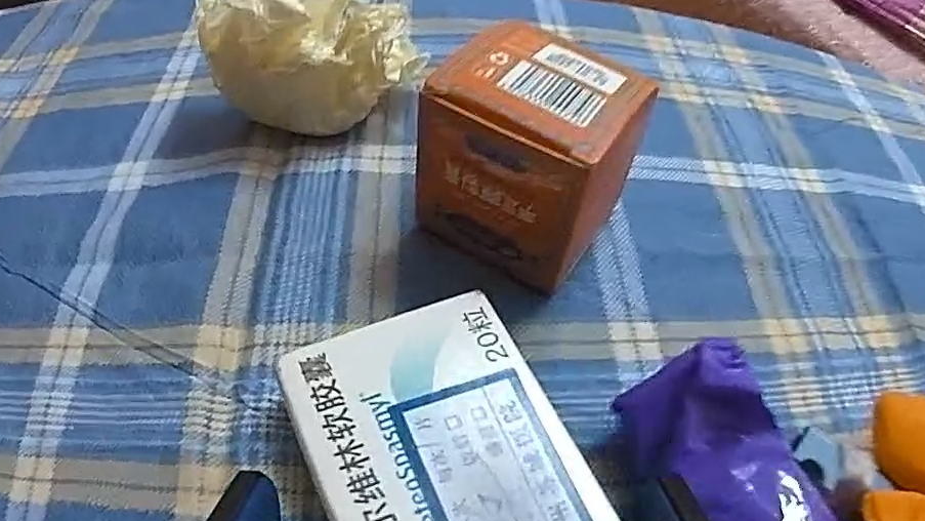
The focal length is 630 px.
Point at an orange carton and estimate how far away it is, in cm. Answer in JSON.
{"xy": [529, 127], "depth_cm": 13.0}
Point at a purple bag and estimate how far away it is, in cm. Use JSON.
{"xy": [700, 424], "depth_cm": 12.0}
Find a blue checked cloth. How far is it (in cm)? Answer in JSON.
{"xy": [0, 372], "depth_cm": 13.8}
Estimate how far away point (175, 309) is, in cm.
15.4
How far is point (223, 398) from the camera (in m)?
0.141
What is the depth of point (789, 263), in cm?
18.1
